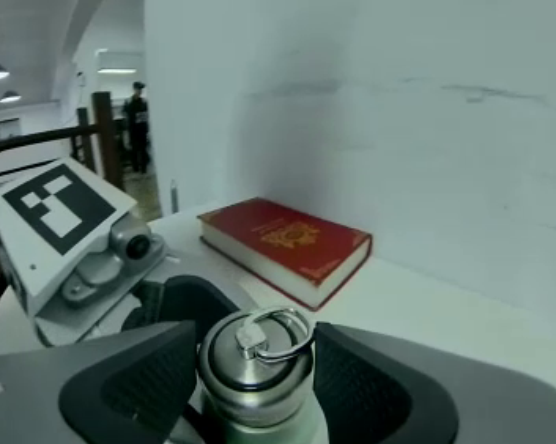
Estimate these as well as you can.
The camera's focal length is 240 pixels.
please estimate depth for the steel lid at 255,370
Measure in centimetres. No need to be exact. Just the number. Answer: 9
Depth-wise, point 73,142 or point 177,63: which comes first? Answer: point 177,63
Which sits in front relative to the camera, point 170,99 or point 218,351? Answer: point 218,351
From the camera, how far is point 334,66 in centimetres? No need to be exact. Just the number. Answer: 35
